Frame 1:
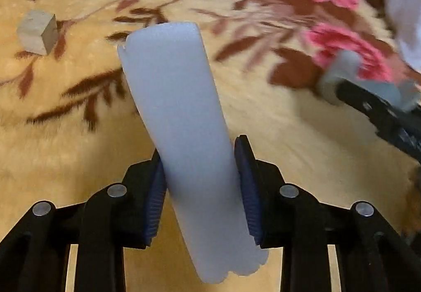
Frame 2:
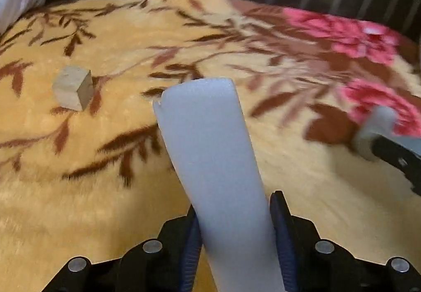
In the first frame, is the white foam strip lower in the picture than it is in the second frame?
no
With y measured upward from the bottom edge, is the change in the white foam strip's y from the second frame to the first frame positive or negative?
positive
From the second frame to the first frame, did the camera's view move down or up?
down
